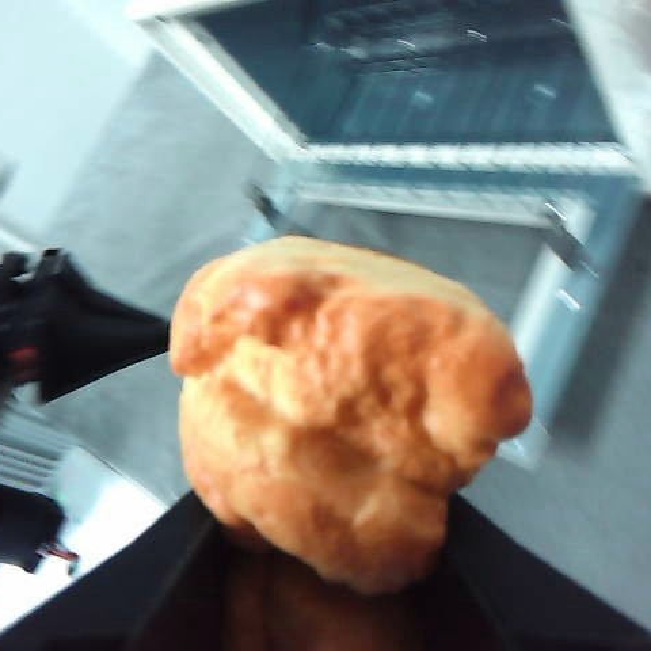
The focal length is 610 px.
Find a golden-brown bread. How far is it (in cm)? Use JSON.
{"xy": [341, 399], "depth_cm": 7.7}
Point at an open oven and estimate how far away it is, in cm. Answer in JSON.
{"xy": [442, 82], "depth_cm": 47.9}
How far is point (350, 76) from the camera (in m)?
0.520
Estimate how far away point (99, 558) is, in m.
0.499
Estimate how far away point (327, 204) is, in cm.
52.6
